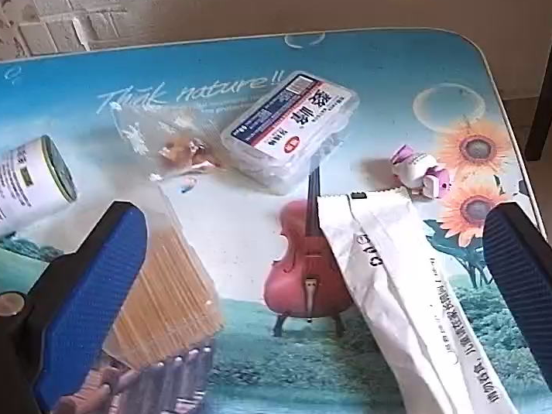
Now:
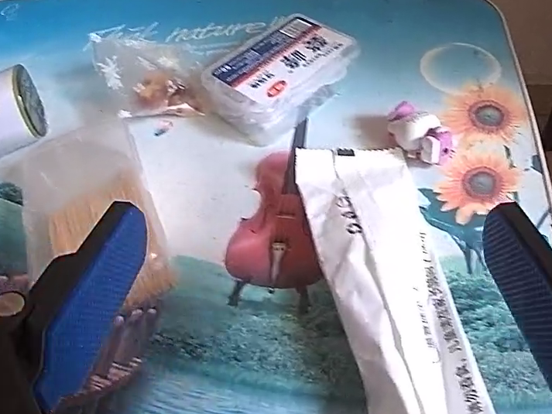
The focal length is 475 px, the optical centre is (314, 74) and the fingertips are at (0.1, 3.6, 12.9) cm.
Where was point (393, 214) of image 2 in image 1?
[406, 245]
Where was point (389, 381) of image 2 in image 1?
[421, 382]
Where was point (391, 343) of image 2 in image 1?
[418, 351]
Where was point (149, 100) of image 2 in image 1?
[174, 161]
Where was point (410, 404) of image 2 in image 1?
[441, 398]
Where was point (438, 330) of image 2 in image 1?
[455, 337]
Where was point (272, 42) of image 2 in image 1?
[281, 101]
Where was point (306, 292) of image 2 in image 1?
[339, 318]
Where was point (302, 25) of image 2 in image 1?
[305, 81]
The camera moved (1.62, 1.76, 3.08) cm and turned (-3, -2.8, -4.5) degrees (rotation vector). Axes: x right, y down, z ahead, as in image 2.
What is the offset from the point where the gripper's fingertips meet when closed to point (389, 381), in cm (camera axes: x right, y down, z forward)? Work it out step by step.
In image 1: (421, 382)
Lens distortion: too large to triangulate
Estimated depth ≈ 12.5 cm
Right of the camera ≈ 2.3 cm
Down from the camera ≈ 9.6 cm
From the fingertips = (right, down, depth) - fingertips = (2.3, 9.6, 12.5) - (0.1, 3.6, 12.9) = (2.2, 6.0, -0.4) cm
Between the fingers? no
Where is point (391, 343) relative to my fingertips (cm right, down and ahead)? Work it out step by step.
In image 1: (418, 351)
Lens distortion: too large to triangulate
Estimated depth ≈ 13.6 cm
Right of the camera ≈ 2.5 cm
Down from the camera ≈ 8.8 cm
From the fingertips = (right, down, depth) - fingertips = (2.5, 8.8, 13.6) - (0.1, 3.6, 12.9) = (2.4, 5.2, 0.7) cm
Between the fingers? no
